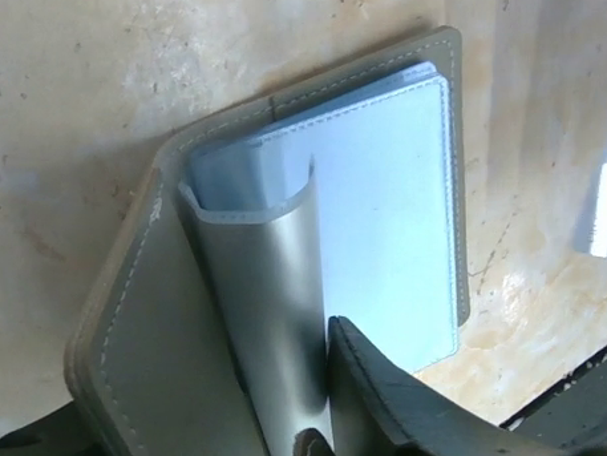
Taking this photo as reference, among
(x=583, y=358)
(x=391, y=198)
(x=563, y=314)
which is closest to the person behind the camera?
(x=391, y=198)

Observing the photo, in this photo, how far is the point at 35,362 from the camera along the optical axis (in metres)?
0.13

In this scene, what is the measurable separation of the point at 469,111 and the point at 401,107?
0.05 m

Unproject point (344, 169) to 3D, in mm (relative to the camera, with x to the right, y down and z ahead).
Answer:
(10, -14, 143)

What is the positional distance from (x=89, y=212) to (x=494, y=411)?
8.19 inches

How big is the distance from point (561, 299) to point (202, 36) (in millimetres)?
201

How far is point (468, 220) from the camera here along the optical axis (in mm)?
202

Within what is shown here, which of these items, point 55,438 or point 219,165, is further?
point 219,165

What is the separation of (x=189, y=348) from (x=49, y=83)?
0.06 metres

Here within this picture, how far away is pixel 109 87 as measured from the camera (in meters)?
0.12

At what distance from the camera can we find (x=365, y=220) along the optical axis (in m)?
0.15

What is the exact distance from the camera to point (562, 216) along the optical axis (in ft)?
0.77

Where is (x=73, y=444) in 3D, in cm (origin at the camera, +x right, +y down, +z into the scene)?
(-2.9, 2.8, 7.0)

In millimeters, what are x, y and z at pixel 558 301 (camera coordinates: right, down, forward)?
(111, 32, 256)

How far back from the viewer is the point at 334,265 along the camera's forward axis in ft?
0.49

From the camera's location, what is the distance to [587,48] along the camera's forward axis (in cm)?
20.7

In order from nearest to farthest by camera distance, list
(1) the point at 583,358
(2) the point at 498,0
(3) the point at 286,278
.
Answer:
(3) the point at 286,278
(2) the point at 498,0
(1) the point at 583,358

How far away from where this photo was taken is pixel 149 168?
126 millimetres

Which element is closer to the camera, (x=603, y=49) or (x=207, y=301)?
(x=207, y=301)

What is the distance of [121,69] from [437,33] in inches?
3.49

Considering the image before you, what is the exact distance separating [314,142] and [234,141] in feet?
0.06

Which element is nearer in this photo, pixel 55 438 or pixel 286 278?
pixel 55 438

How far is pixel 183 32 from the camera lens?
4.90 inches
